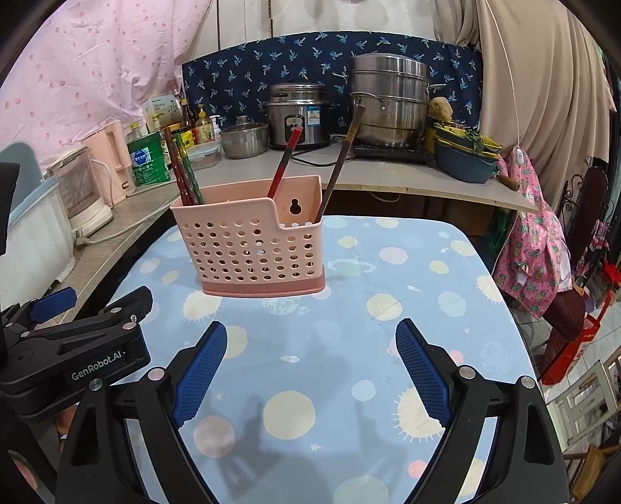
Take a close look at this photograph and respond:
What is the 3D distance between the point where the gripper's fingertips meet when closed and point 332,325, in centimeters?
16.7

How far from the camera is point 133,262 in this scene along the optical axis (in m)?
0.42

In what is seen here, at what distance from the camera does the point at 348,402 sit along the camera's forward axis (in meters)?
0.21

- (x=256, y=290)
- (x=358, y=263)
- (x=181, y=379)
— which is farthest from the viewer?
(x=358, y=263)

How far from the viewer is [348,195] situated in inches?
25.41

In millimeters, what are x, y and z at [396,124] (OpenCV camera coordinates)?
(263, -422, 627)

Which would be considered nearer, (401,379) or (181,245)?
(401,379)

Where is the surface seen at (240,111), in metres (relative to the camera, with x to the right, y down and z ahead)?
(-0.355, -0.743, 0.990)

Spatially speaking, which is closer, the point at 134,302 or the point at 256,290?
the point at 134,302

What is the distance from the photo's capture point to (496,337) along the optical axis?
0.24 meters

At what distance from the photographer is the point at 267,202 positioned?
0.24m

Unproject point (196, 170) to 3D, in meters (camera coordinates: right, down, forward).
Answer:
(-0.404, -0.317, 0.729)

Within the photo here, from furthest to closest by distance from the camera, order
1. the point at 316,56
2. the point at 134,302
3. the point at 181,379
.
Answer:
the point at 316,56
the point at 134,302
the point at 181,379

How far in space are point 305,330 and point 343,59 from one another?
107.3 cm

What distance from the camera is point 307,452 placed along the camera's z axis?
0.17 metres

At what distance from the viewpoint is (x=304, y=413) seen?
20.4 cm

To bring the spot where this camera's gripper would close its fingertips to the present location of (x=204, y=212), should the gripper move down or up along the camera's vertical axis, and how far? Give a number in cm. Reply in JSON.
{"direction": "up", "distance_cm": 9.1}

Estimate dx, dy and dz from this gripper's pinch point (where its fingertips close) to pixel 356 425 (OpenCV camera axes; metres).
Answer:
(0.042, 0.123, 0.061)

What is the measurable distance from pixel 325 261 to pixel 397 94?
57.8 cm

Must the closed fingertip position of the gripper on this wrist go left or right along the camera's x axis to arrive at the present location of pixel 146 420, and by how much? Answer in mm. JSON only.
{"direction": "left", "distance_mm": 51}

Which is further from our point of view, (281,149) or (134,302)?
(281,149)

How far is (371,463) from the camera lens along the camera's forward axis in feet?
0.52

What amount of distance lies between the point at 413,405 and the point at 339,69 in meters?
1.15

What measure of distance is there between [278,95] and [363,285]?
74.3 cm

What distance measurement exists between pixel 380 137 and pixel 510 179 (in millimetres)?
510

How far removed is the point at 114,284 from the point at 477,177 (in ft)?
3.24

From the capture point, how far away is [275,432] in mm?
188
